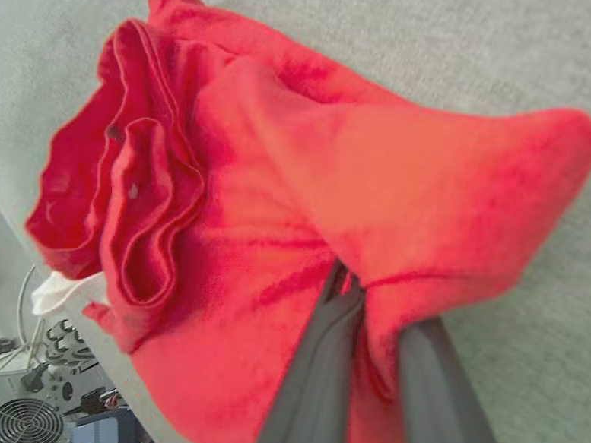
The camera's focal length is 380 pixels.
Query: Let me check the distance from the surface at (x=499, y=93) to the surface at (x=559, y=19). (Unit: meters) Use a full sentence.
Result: A straight line from the surface at (x=499, y=93) to the surface at (x=559, y=19) would be 0.035 metres long.
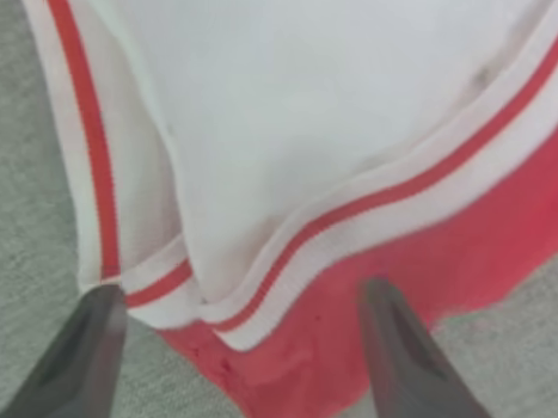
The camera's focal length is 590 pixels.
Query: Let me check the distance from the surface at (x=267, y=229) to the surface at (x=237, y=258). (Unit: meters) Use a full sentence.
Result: A straight line from the surface at (x=267, y=229) to the surface at (x=237, y=258) would be 0.008 metres long.
